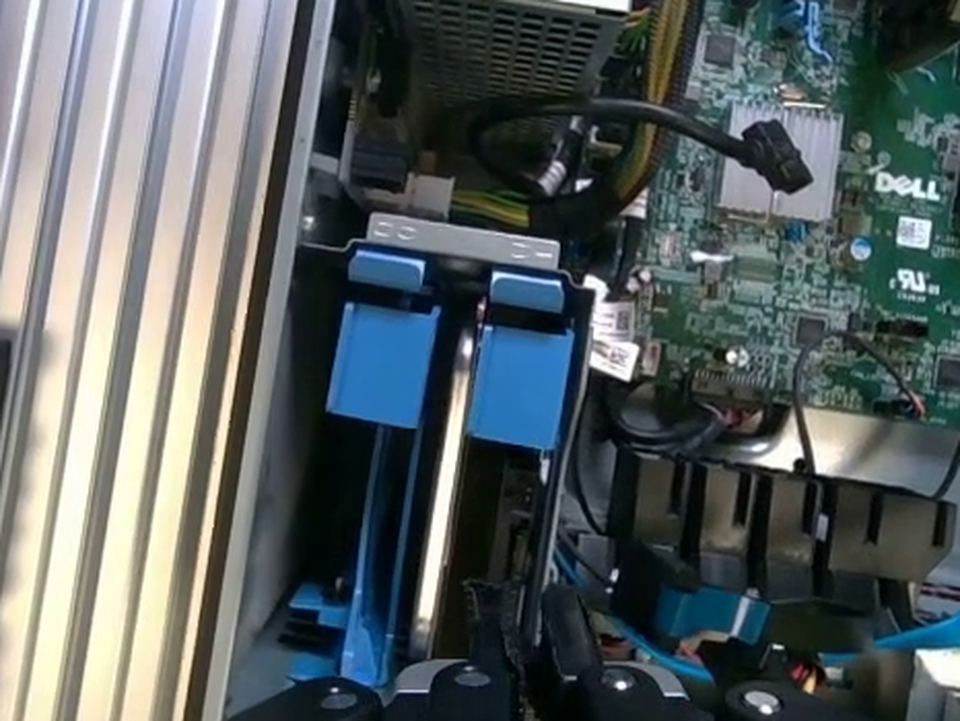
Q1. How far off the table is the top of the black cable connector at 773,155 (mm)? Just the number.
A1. 99

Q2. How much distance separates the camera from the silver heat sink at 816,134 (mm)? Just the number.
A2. 317

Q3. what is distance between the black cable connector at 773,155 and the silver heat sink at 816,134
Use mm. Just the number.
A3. 81

